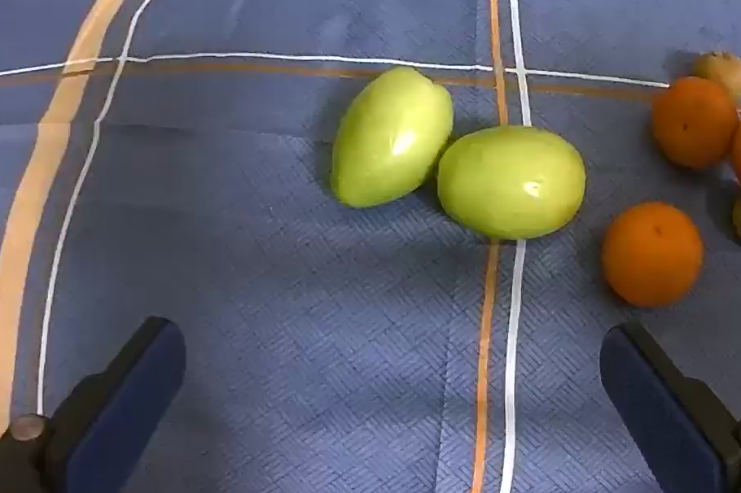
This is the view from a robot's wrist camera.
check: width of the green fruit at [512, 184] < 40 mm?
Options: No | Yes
No
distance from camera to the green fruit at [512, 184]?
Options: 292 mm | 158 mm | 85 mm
158 mm
